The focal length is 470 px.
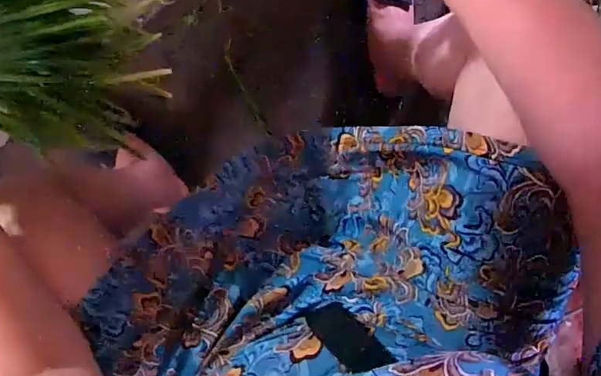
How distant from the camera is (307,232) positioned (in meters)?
0.497

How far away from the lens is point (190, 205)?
463 millimetres

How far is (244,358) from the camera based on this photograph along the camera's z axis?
14.85 inches

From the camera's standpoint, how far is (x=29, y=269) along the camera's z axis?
1.069 feet
